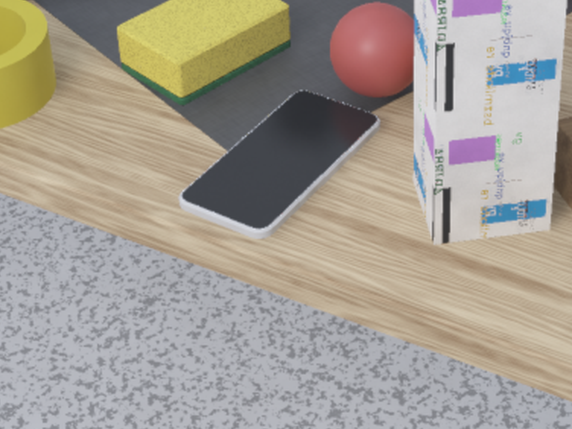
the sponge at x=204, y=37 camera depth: 44.8 inches
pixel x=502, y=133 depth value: 37.8 inches
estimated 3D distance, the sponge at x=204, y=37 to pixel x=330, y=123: 4.5 inches
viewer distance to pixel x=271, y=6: 45.9 inches
